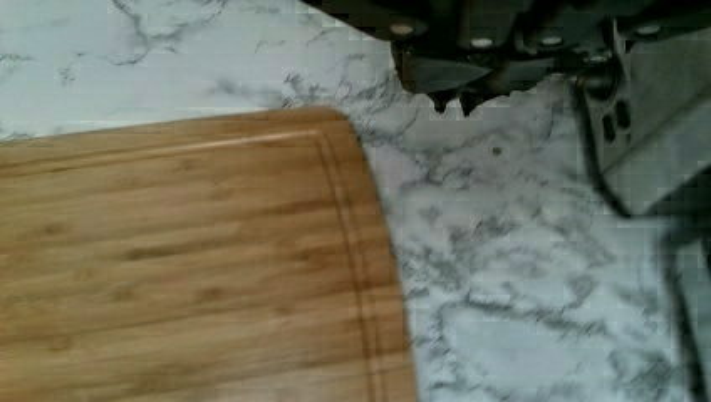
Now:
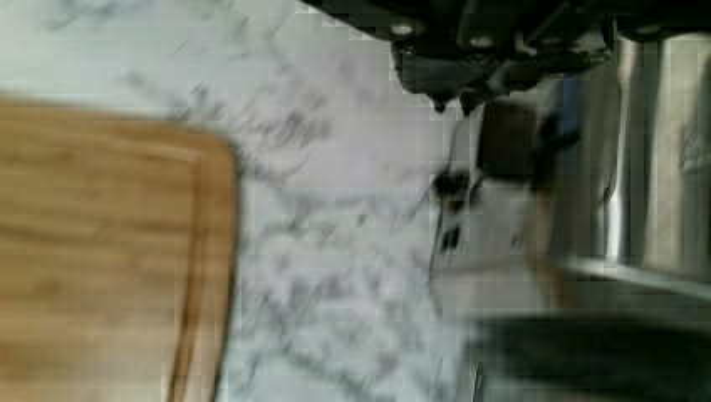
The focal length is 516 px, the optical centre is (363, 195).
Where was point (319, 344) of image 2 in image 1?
[500, 285]
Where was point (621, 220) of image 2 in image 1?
out of view
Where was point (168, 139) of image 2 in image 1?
[281, 123]
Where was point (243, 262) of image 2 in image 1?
[393, 224]
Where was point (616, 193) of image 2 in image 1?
out of view
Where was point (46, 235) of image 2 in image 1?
[192, 244]
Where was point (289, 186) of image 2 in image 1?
[410, 142]
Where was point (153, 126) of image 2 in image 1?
[262, 115]
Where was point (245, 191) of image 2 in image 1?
[370, 156]
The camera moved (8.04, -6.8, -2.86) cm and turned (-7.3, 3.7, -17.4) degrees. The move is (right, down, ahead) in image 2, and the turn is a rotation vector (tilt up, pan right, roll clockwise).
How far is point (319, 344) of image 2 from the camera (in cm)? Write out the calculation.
In image 1: (500, 285)
Lens distortion: small
With the camera's turn undone = (500, 285) rotated by (7.3, -3.7, 17.4) degrees = (441, 249)
Shift in x = 441 - 319 = 122 px
Pixels from centre = 441 - 363 = 78 px
Depth = (focal length × move right - pixels from centre × move ahead) / shift = (516 × 8.04 - 78 × (-2.86)) / 122 = (4148.64 - (-223.08)) / 122 = 4371.72 / 122 = 35.8 cm
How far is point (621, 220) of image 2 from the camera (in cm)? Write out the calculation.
In image 1: out of view, so can't triangulate
Depth ≈ 21.8 cm
